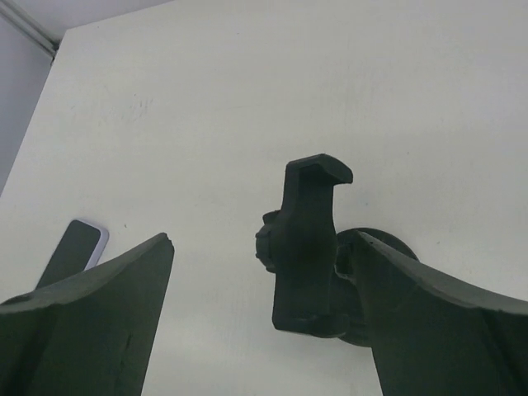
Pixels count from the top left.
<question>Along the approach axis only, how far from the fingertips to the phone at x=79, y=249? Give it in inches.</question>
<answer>5.8 in from the fingertips.</answer>
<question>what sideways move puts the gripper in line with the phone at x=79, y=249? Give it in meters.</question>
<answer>That's 0.254 m left.</answer>
